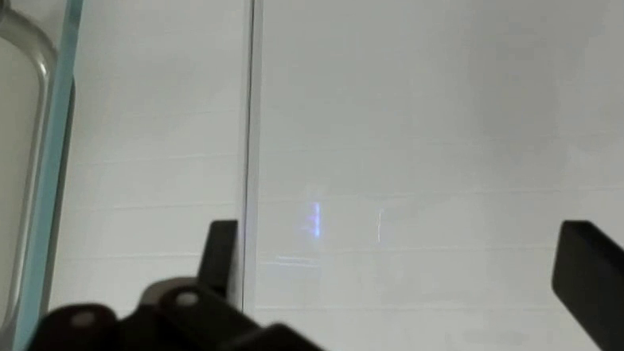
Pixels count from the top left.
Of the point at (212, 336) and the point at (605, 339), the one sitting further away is the point at (605, 339).
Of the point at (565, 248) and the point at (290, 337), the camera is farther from the point at (565, 248).
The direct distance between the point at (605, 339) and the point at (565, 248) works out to 0.03 m.
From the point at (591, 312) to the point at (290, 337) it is 0.09 m.
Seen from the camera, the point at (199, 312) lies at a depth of 0.11 m.
